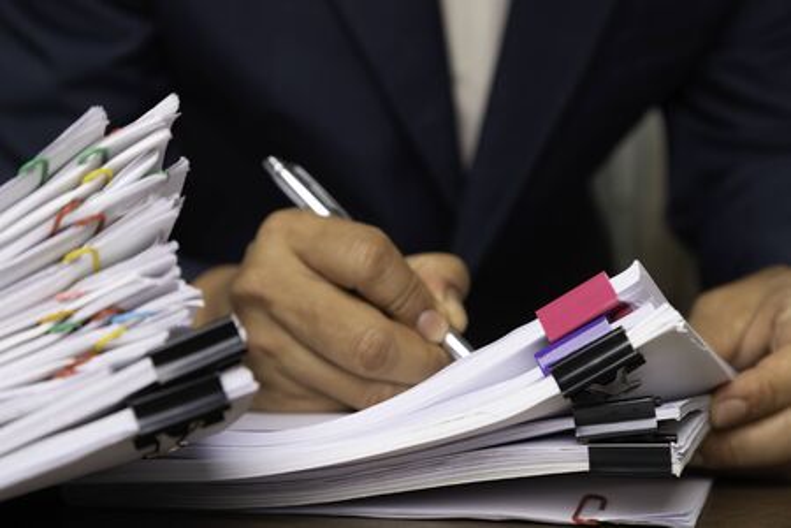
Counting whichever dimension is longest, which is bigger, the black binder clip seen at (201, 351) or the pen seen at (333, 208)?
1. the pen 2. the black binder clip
1. the pen

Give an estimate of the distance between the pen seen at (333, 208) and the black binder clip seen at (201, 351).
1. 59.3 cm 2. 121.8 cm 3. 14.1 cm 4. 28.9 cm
4. 28.9 cm

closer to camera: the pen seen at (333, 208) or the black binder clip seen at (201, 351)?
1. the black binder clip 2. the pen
1. the black binder clip

